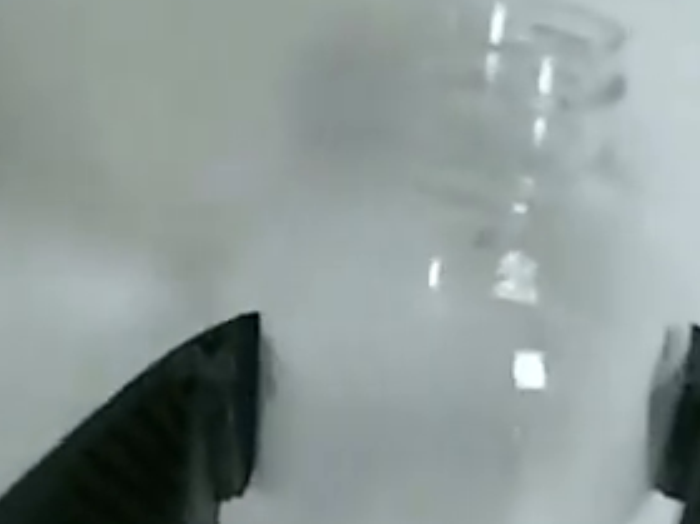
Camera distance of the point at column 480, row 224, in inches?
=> 5.3 inches.
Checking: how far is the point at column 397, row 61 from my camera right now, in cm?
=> 12.6 centimetres.
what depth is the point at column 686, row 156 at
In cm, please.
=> 12.7 centimetres.
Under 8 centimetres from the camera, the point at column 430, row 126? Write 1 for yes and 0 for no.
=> 0
